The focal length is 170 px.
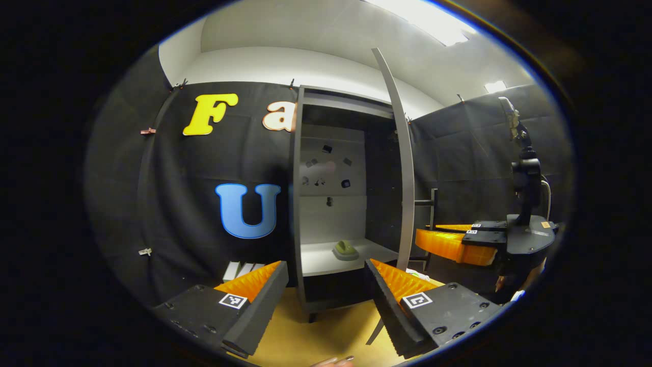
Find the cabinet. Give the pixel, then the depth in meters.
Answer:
(331, 102), 0.465 meters

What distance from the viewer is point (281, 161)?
0.878 meters

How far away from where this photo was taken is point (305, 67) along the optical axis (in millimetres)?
1067

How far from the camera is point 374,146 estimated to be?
71.7 cm

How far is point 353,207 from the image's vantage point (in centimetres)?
77.5

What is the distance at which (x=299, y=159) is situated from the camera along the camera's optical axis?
1.374 feet

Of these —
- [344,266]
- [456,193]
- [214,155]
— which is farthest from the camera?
[456,193]

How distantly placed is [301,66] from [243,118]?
0.810 meters

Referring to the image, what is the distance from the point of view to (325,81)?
43.83 inches

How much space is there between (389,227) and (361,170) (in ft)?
1.137

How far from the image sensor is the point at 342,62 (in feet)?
4.076

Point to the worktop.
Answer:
[316, 336]

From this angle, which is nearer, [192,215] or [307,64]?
[192,215]

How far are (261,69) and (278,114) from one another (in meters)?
0.588

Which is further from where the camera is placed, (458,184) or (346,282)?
(458,184)

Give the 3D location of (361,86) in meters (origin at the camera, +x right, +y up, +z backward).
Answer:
(0.348, 1.056, -1.247)

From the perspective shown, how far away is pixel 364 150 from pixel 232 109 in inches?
32.85

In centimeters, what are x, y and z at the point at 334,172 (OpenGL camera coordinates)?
(4.9, 7.2, -75.6)

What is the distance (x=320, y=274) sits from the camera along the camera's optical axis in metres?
0.414
